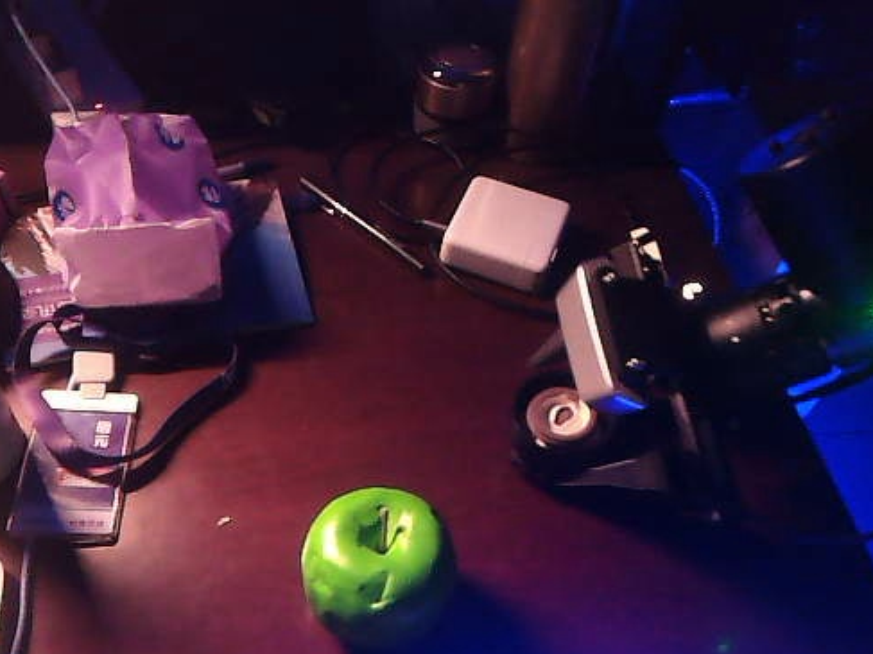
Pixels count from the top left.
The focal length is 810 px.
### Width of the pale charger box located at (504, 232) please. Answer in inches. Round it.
3 inches

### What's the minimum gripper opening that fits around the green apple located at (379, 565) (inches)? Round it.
3 inches

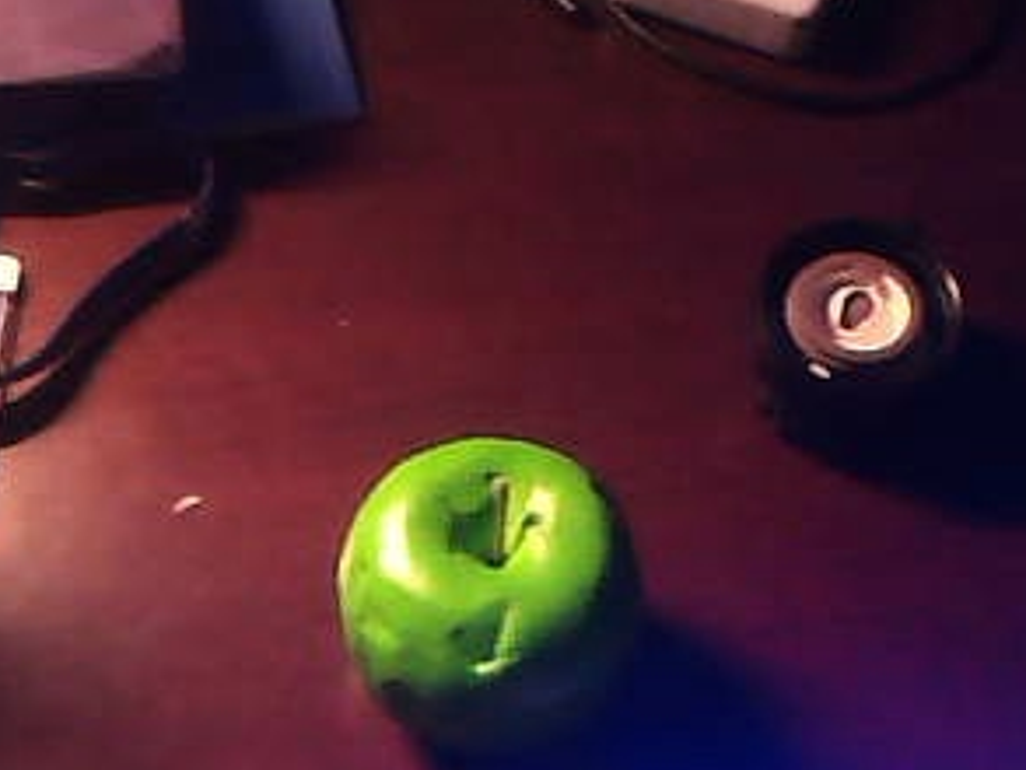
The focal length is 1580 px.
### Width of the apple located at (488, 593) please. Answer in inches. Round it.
3 inches

